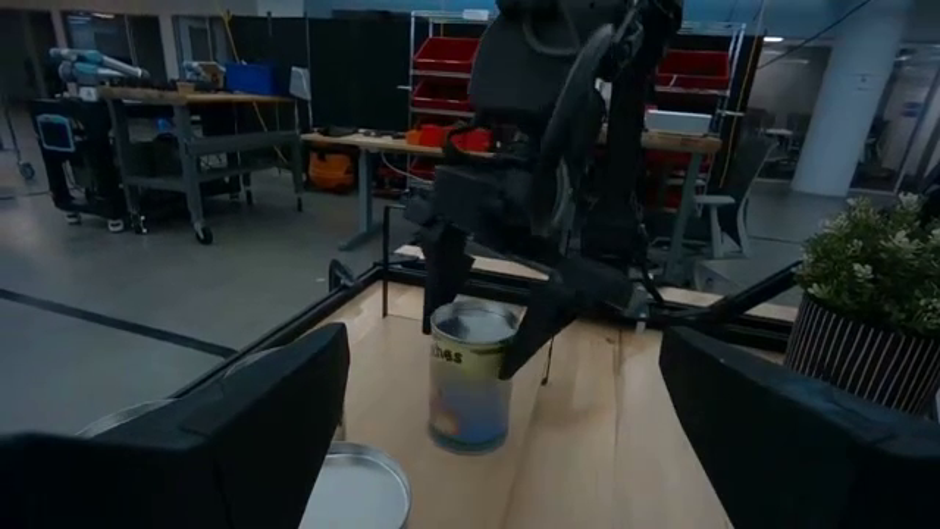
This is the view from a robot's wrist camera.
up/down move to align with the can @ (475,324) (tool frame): 4 in down
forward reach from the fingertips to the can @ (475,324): 9 in
